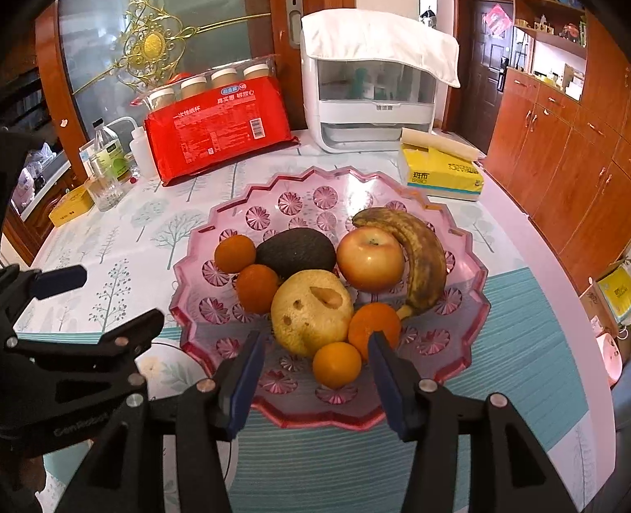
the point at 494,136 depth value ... 1507 mm.
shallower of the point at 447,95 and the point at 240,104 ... The point at 240,104.
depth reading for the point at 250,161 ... 474 mm.
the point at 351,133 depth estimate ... 444 mm.
